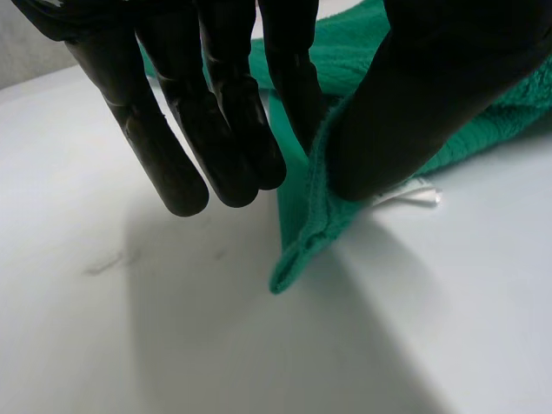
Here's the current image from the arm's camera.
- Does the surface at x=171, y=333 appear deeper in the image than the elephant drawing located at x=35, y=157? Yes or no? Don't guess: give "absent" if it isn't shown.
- absent
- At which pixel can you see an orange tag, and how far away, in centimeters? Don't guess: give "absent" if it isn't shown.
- absent
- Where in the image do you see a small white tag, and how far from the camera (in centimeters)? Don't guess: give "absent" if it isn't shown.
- x=414, y=195, 15 centimetres
